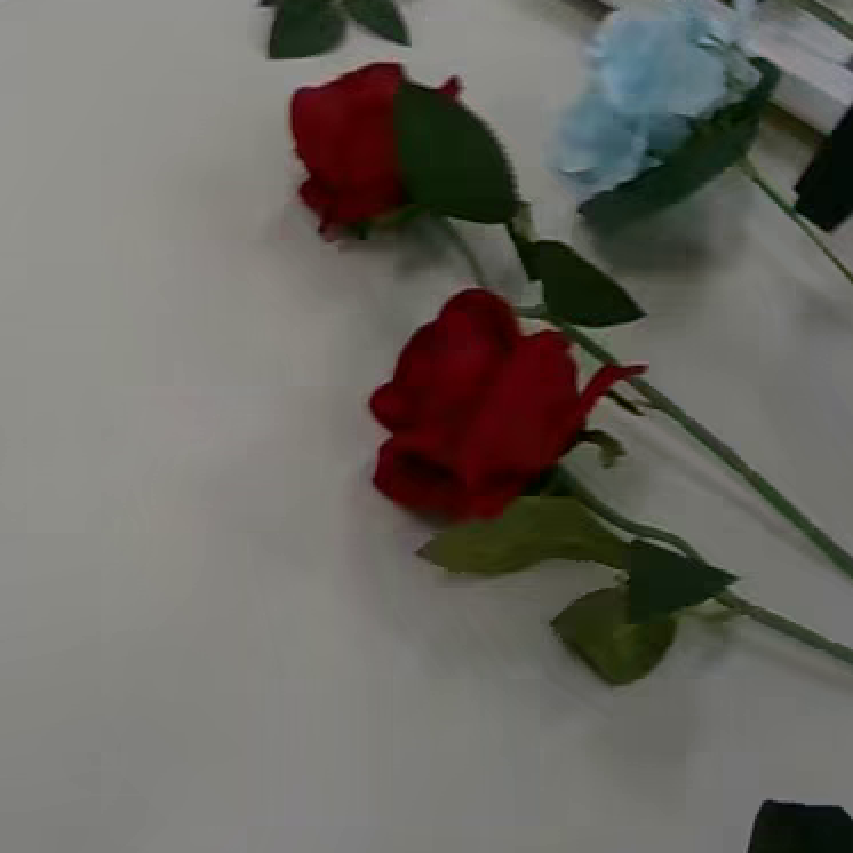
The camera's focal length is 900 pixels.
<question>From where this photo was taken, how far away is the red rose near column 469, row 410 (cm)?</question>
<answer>About 28.9 cm.</answer>
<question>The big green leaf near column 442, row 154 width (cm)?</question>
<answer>4.3 cm</answer>
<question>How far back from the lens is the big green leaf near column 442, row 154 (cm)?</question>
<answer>Roughly 37.2 cm.</answer>
